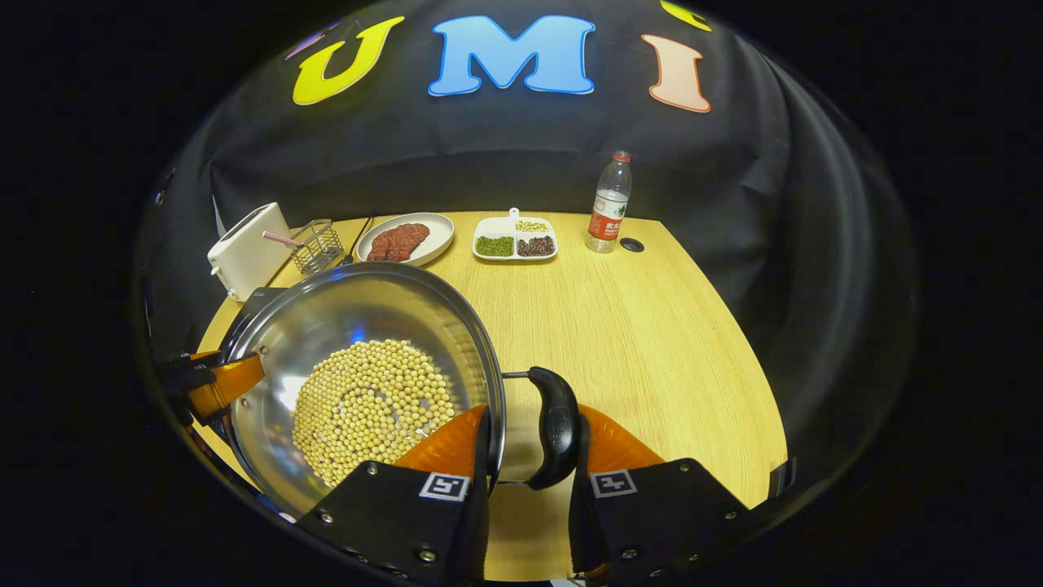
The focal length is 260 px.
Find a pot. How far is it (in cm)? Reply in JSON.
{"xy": [375, 300], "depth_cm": 21.7}
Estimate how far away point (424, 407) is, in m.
0.187
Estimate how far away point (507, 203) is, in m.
0.588
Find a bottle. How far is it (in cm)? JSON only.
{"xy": [613, 184], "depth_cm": 39.4}
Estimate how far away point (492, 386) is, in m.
0.132
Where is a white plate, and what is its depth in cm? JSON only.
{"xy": [498, 227], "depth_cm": 52.3}
